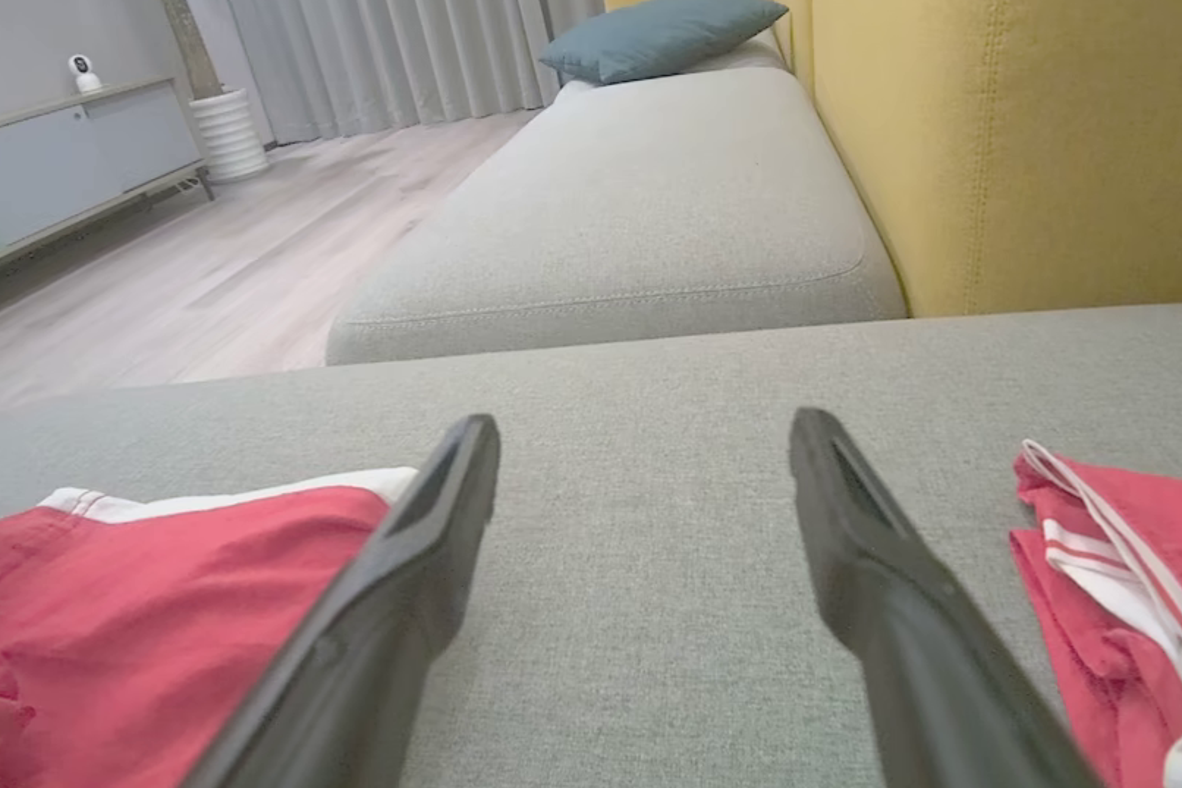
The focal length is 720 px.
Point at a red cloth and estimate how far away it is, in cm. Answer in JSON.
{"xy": [35, 690], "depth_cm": 20.5}
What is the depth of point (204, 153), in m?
3.10
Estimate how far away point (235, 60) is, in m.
3.69
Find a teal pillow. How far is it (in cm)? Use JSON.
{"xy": [673, 30], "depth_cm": 161.8}
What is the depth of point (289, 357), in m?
1.47
